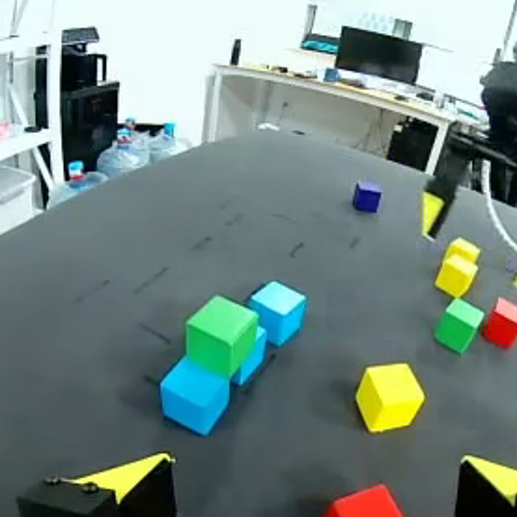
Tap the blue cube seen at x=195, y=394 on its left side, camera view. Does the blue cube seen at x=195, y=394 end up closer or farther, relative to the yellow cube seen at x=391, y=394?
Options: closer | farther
closer
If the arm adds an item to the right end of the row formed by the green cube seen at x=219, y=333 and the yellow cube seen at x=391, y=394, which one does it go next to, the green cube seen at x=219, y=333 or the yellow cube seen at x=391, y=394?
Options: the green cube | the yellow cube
the yellow cube
